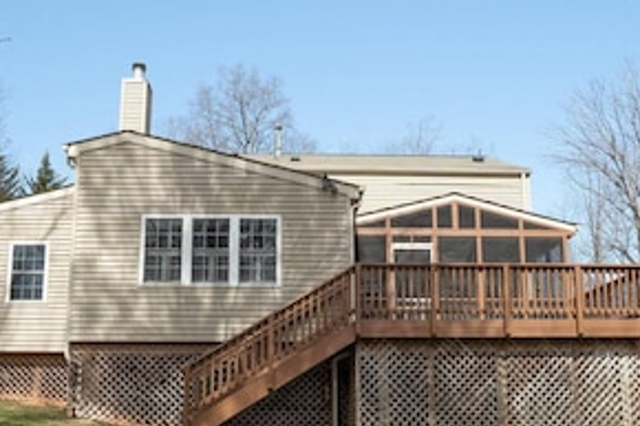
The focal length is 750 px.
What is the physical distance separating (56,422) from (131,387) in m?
1.76

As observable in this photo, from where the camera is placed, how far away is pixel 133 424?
47.3ft

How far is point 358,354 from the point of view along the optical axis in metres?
12.6

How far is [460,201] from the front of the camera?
1773 centimetres

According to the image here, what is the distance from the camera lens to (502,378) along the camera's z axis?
489 inches

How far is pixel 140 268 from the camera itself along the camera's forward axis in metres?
15.1

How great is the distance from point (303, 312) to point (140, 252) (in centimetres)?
418

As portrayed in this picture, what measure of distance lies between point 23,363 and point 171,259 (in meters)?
5.11

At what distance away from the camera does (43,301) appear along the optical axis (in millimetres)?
17024

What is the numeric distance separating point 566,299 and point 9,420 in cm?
991

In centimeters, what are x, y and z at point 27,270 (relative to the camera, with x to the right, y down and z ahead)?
(-684, 137, 1737)

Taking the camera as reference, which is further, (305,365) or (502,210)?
(502,210)

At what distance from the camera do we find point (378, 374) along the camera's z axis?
12415mm

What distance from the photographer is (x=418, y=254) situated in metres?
17.8

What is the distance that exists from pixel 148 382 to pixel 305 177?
17.2 feet

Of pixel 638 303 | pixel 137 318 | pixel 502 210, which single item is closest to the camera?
pixel 638 303

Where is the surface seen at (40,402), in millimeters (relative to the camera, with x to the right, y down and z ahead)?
(-6415, 4357, 16658)

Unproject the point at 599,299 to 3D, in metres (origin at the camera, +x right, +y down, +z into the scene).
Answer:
(4.73, 1.48, 12.62)

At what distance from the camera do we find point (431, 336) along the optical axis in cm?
1236

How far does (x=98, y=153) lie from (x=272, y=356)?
6.29 m

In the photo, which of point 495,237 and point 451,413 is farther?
point 495,237

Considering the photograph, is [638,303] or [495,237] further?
[495,237]

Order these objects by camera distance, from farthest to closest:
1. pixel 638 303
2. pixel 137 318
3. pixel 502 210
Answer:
pixel 502 210
pixel 137 318
pixel 638 303
